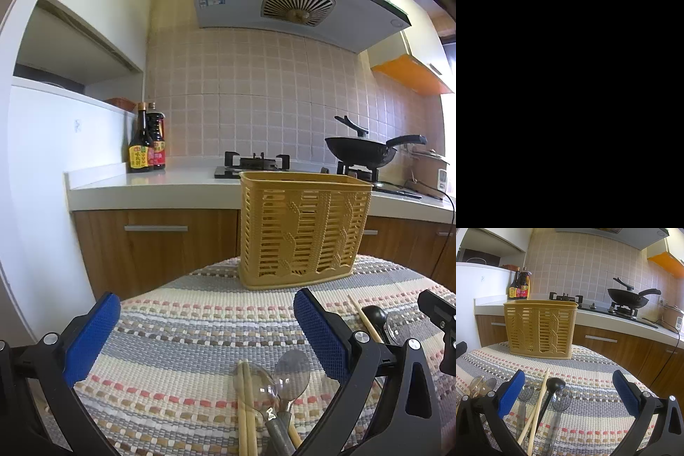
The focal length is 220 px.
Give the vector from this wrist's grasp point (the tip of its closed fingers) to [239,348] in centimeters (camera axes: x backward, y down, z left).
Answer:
(-6.2, 8.2, -2.6)

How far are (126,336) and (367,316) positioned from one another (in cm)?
28.2

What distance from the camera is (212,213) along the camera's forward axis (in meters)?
0.440

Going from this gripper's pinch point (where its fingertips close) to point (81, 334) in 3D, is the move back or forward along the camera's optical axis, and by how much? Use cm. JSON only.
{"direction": "back", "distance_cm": 6.7}

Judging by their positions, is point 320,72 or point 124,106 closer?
point 124,106

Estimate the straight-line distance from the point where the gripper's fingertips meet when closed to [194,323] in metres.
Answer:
0.119

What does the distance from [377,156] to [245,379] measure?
0.782 metres

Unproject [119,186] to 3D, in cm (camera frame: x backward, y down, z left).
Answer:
(-40.7, -8.8, 22.5)

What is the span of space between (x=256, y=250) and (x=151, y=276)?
0.338 meters

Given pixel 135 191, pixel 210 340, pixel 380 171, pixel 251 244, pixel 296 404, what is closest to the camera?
pixel 296 404

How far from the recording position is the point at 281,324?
22.2 centimetres

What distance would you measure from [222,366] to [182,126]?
97.7 centimetres

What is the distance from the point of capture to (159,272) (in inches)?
19.53

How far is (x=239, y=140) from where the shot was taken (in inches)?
37.26

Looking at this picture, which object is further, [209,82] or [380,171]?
[380,171]

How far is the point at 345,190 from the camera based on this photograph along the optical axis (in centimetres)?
24.1

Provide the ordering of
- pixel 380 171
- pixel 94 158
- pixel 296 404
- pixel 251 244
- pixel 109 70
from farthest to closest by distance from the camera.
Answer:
pixel 380 171, pixel 109 70, pixel 94 158, pixel 251 244, pixel 296 404

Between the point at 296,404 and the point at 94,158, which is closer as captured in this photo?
the point at 296,404

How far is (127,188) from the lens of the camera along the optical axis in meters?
0.408

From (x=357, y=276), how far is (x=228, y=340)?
23.9 cm

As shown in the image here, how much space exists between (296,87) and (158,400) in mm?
1174

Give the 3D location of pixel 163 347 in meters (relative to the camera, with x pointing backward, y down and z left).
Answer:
(-0.187, 0.121, 0.063)

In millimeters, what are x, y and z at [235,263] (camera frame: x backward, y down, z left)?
(-348, 58, -13)

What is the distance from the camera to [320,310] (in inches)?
3.46

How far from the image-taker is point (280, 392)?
141mm

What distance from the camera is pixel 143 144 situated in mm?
693

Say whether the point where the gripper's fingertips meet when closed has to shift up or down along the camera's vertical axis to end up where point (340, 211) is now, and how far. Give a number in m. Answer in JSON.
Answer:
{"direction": "up", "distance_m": 0.059}
